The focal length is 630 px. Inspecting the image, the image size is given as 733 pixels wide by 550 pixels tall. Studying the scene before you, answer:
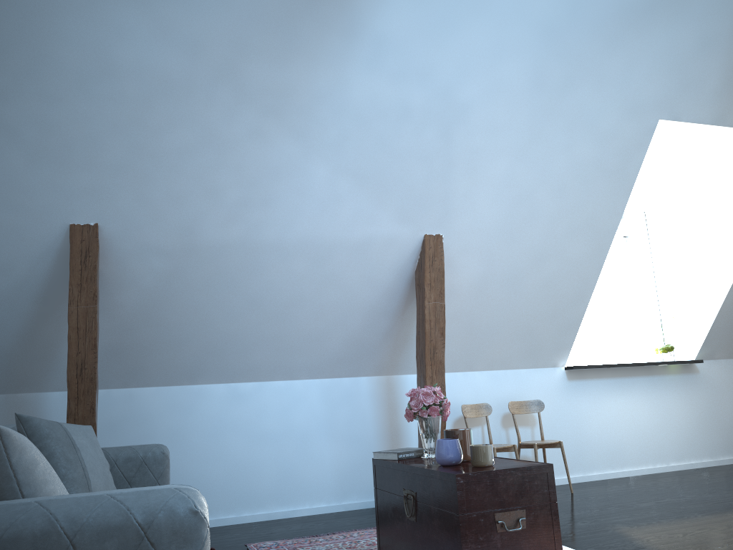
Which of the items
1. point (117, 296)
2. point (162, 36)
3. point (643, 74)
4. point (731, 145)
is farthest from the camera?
point (731, 145)

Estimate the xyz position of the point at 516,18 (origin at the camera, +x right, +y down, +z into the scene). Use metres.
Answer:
(0.90, -1.54, 3.80)

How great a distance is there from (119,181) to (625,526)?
3.43 m

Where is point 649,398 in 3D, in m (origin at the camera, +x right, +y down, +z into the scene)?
(2.53, 1.10, 5.67)

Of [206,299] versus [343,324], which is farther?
[343,324]

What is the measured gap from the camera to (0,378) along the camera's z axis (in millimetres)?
3977

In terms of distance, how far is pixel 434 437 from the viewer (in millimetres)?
3044

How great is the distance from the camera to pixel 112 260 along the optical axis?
381cm

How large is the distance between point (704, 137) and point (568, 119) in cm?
135

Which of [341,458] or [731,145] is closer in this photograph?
[341,458]

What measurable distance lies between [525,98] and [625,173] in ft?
3.58

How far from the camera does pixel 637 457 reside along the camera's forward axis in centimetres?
550

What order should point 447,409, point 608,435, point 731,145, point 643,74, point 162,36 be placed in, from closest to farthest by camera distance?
point 447,409 → point 162,36 → point 643,74 → point 731,145 → point 608,435

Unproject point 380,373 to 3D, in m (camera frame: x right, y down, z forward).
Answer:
(0.11, 0.76, 4.87)

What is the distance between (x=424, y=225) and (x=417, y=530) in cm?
220

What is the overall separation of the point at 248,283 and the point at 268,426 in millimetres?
1093

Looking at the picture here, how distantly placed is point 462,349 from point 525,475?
2590 millimetres

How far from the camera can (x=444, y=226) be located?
4388mm

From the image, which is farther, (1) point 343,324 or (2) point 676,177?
(2) point 676,177

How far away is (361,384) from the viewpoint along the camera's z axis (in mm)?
4827

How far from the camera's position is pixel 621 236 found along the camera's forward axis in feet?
37.0

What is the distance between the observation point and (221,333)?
4286 mm

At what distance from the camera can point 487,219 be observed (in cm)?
446
